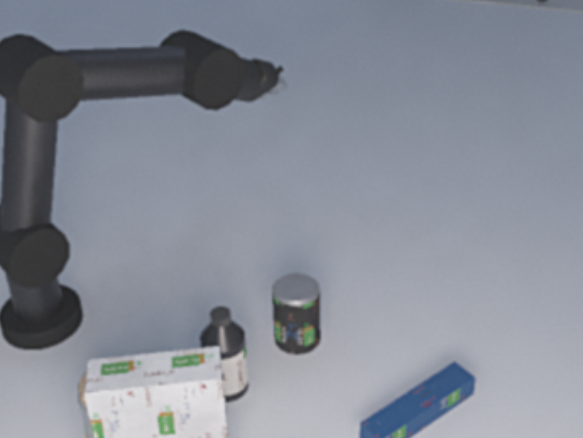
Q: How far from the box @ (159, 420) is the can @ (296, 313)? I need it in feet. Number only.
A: 1.0
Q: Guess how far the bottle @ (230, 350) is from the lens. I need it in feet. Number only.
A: 4.0
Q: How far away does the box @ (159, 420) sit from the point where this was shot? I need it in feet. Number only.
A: 3.5
